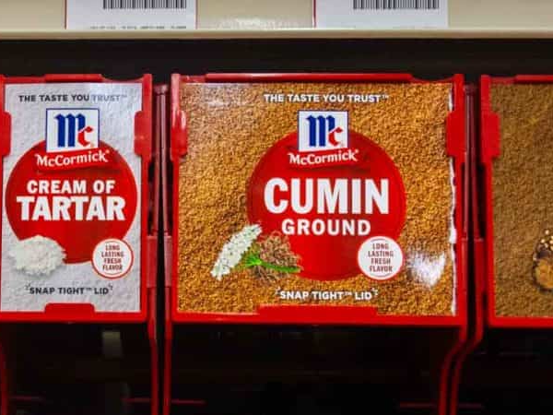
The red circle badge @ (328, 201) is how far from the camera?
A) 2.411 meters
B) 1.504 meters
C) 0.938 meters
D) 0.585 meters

D

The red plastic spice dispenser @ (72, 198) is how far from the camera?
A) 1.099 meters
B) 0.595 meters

B

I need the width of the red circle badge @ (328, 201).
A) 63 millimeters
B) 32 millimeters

A

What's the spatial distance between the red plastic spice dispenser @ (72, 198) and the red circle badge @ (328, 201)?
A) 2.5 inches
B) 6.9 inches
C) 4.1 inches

C

